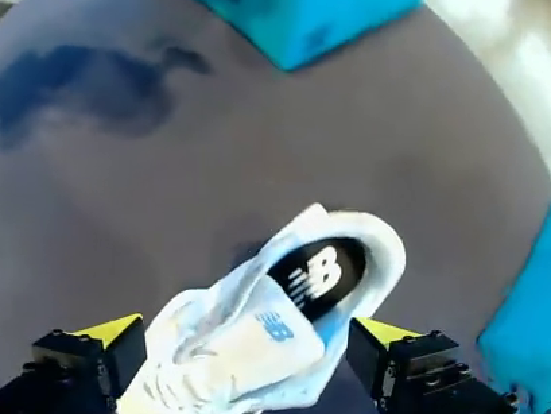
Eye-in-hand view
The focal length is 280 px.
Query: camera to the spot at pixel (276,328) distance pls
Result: 16.0 centimeters
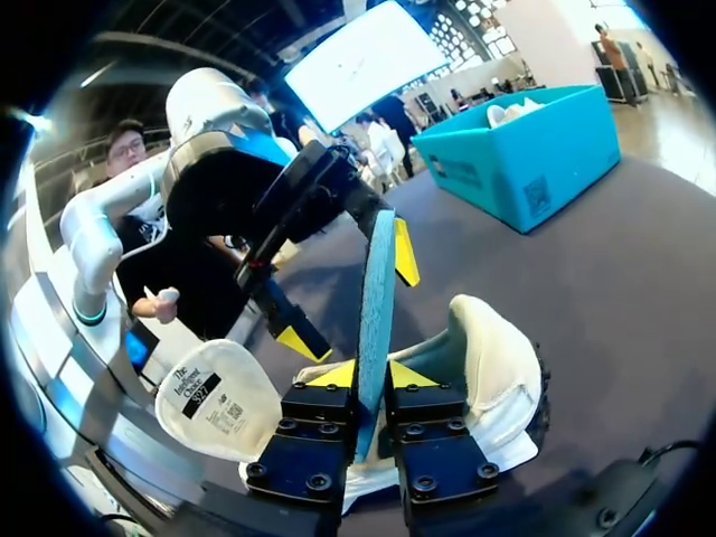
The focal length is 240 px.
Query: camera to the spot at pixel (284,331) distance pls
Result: 16.2 centimeters
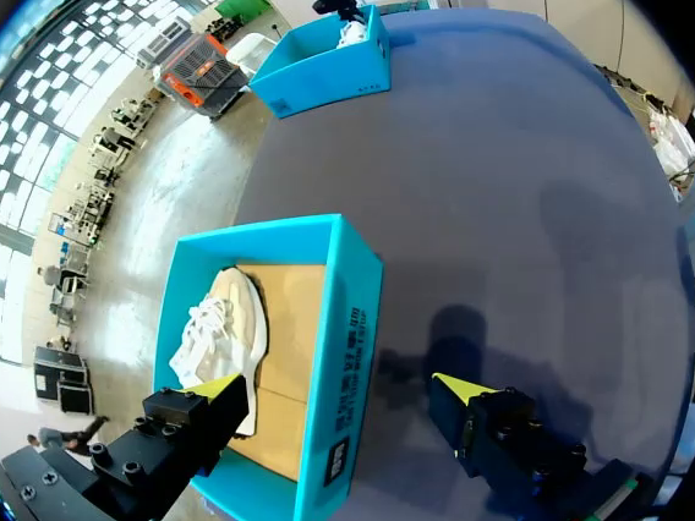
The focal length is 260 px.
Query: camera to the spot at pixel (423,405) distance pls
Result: 27.7 centimeters
